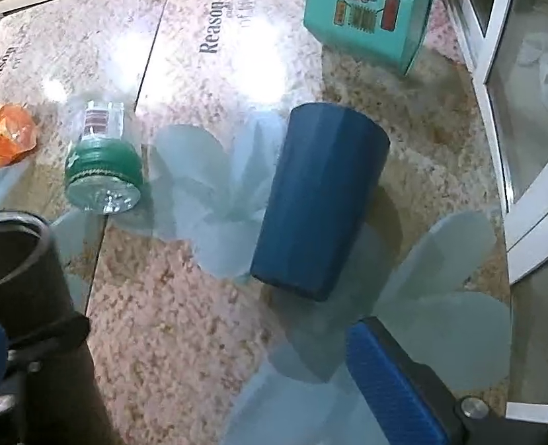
less depth (the teal box vs the spot at (280, 127)) - The teal box.
blue cup visible - Yes.
closer one (the spot at (0, 225), the spot at (323, 45)) - The spot at (0, 225).
speckled table pixel - (176, 351)
